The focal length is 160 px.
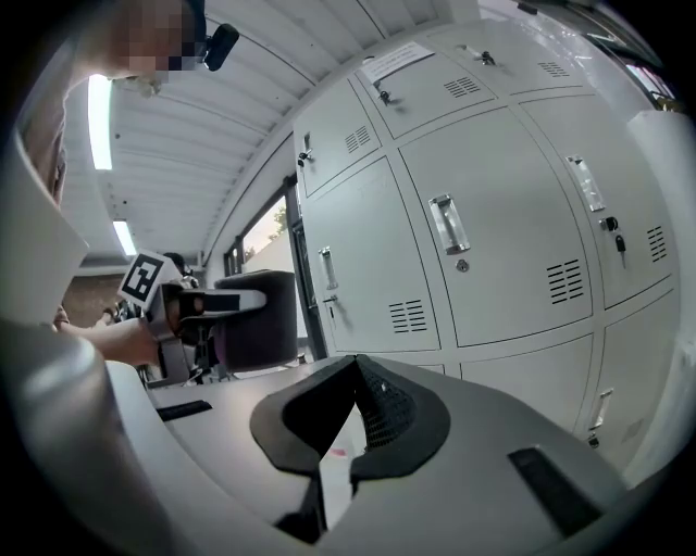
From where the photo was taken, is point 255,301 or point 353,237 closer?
point 255,301

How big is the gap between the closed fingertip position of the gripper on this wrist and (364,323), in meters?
0.257

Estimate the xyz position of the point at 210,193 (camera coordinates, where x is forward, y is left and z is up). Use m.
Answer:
(1.798, 2.088, 1.198)

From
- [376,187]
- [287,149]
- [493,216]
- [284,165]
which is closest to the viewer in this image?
[493,216]

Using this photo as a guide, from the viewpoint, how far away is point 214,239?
2566 mm

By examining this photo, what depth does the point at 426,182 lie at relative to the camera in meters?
0.273

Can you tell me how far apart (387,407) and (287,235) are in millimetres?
1867

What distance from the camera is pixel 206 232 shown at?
2577mm

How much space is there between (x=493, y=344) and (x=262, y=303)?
36.0cm

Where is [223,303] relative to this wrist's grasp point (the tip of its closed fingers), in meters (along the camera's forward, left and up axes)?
(0.054, 0.144, 0.021)

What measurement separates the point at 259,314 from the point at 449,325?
299 millimetres

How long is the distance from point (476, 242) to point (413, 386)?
26.2cm

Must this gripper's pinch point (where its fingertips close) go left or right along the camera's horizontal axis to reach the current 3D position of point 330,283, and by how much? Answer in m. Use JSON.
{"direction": "left", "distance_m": 0.052}

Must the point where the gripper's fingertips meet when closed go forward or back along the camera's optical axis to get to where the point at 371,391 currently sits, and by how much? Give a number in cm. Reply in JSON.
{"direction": "back", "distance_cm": 2.2}

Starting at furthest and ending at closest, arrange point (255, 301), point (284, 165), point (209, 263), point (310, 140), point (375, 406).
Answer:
1. point (209, 263)
2. point (284, 165)
3. point (310, 140)
4. point (255, 301)
5. point (375, 406)

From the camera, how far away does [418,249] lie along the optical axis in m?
0.291

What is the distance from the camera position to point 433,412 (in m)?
0.049

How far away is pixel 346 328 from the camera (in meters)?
0.384

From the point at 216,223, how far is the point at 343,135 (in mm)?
3063

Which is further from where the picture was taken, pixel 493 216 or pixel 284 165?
pixel 284 165

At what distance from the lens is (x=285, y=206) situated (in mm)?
1784

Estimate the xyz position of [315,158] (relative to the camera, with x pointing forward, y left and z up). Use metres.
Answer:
(0.443, 0.118, 0.369)

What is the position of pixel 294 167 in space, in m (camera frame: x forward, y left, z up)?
(1.612, 0.676, 1.231)

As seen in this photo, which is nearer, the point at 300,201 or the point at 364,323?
the point at 364,323

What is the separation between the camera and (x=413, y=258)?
294mm

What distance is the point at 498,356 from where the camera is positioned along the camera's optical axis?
20.8 centimetres

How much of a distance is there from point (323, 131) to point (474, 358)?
71.2 centimetres
